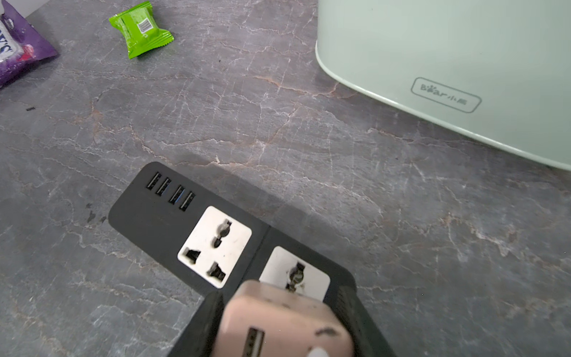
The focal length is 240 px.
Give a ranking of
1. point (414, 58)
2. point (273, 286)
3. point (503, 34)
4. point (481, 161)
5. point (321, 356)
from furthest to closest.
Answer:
point (481, 161)
point (414, 58)
point (503, 34)
point (273, 286)
point (321, 356)

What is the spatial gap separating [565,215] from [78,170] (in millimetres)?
370

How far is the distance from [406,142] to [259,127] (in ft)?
0.395

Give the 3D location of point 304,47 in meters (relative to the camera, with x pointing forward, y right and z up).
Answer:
(0.246, 0.020, 0.127)

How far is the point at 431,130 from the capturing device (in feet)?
0.632

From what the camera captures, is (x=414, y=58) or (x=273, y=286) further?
(x=414, y=58)

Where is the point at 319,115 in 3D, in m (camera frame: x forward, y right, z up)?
(0.210, 0.029, 0.052)

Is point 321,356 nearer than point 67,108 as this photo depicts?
Yes

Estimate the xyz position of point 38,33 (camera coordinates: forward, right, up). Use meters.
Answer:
(0.289, -0.315, 0.172)

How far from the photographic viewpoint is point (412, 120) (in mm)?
198

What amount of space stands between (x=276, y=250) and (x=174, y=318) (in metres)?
0.082

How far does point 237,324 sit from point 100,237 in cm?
17.1

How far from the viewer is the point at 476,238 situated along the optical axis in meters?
0.159

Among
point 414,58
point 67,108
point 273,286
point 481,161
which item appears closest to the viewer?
point 273,286

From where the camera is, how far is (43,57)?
27.8 centimetres

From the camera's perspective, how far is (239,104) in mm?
224

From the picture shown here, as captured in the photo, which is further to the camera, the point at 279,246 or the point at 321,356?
the point at 279,246

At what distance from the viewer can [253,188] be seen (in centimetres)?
18.9

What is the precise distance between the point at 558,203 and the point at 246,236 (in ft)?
0.662

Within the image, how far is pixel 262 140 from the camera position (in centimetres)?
20.6

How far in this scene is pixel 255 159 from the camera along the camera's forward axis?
199mm

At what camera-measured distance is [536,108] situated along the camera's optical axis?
0.434 feet
